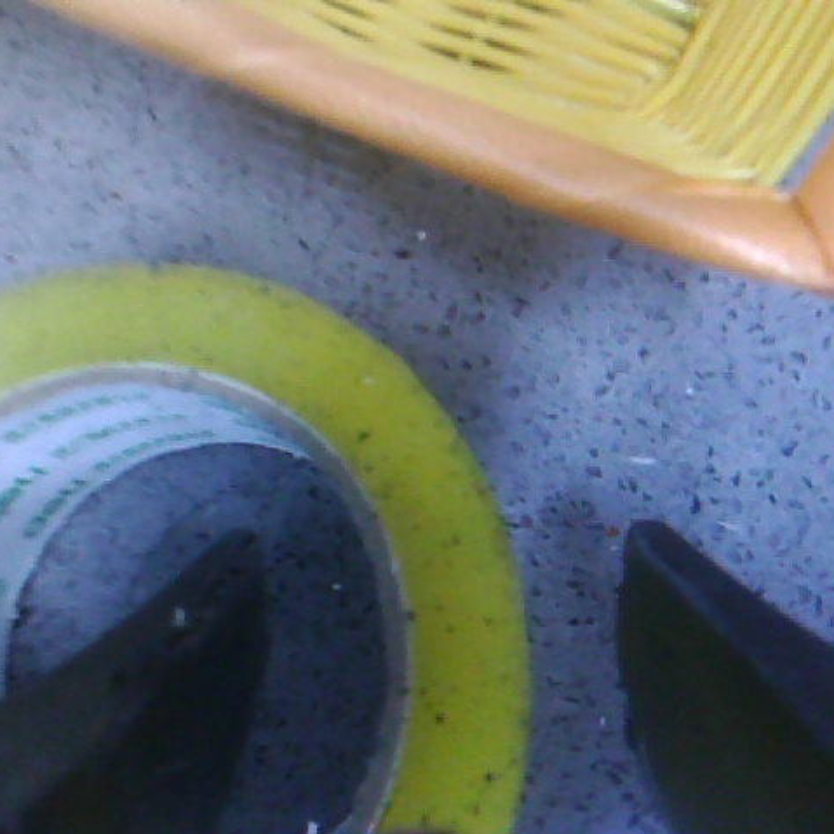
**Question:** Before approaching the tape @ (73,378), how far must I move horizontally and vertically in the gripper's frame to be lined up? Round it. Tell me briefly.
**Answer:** It's 5 centimetres left and 3 centimetres up.

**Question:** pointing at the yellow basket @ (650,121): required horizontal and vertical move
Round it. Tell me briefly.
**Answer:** Move the gripper 4 centimetres right and 6 centimetres up.

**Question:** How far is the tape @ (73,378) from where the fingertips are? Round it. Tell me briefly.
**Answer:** About 6 centimetres.

